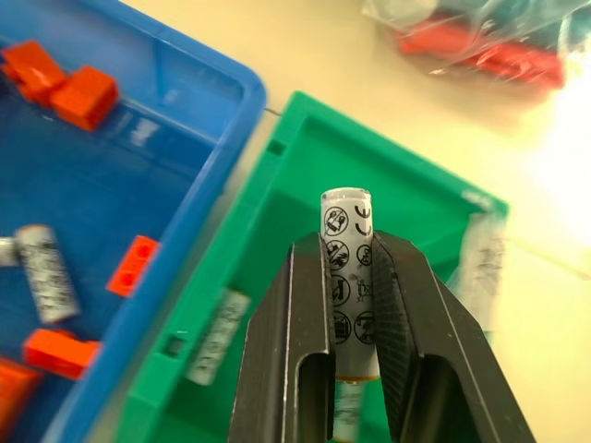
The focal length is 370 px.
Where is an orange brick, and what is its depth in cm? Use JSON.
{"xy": [89, 96], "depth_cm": 20.8}
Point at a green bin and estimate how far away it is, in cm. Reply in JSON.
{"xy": [431, 193], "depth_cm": 17.9}
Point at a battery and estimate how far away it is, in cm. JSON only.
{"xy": [52, 290], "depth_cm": 17.6}
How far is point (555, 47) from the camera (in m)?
0.33
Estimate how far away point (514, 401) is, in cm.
5.4
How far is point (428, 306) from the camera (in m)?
0.06
